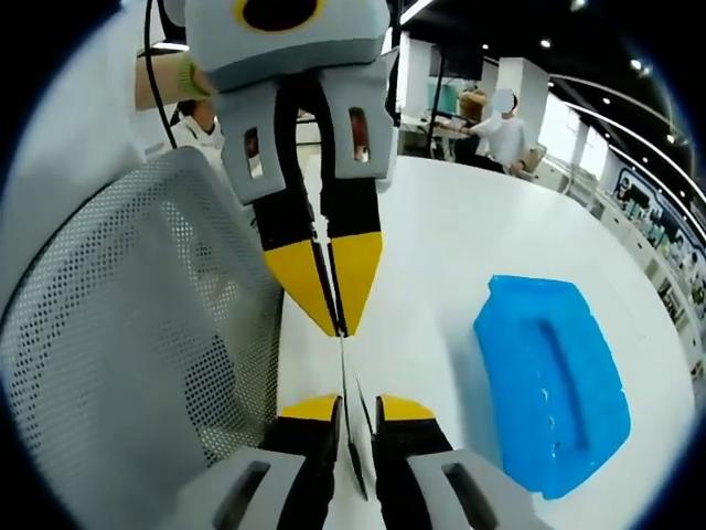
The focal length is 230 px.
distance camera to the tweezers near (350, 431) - 12.5 centimetres
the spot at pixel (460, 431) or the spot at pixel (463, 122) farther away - The spot at pixel (463, 122)
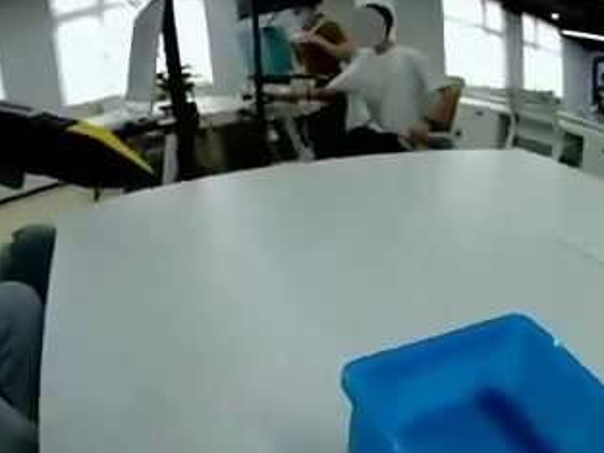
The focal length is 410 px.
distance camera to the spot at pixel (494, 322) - 20.1 centimetres
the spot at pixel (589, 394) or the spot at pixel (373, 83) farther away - The spot at pixel (373, 83)
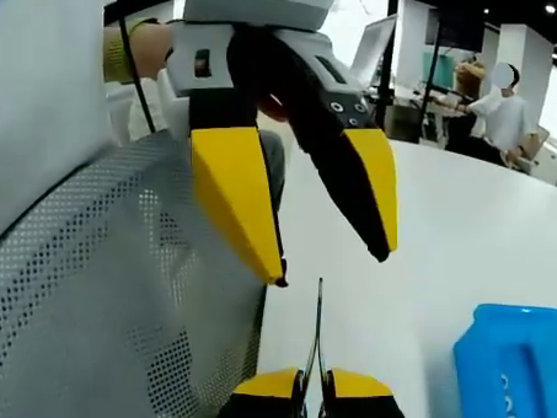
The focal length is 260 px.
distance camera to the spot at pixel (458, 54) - 125.8 centimetres
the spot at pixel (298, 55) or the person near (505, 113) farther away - The person near (505, 113)
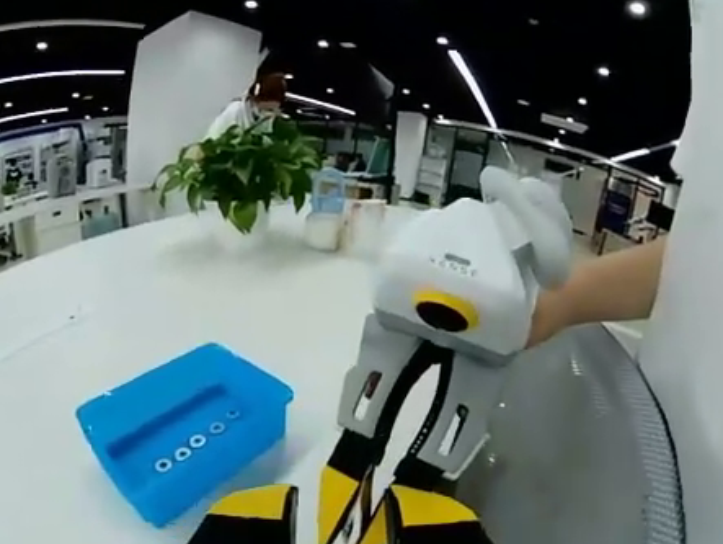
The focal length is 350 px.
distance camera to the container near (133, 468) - 21.0 centimetres
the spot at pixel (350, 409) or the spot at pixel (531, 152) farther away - The spot at pixel (531, 152)
